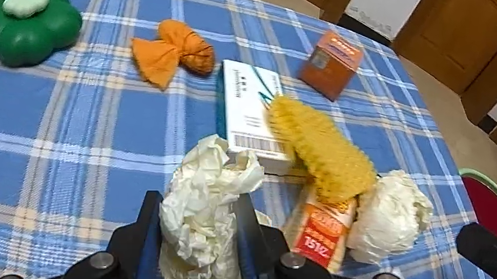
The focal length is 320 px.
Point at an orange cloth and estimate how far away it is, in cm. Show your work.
Position in the image: (175, 54)
Edges: (135, 64), (205, 41)
Apparent size = sqrt((205 - 135)^2 + (64 - 41)^2) = 74 px
True size ≈ 5.9 cm
Distance = focal length * true size / apparent size = 320 * 5.9 / 74 = 25.5 cm
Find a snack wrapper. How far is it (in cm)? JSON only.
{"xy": [324, 233], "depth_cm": 17.0}
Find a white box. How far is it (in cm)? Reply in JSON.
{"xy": [252, 110], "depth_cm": 22.0}
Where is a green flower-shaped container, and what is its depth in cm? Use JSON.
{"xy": [26, 30], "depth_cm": 20.6}
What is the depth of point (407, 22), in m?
1.49
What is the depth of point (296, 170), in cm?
22.2
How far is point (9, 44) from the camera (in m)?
0.20
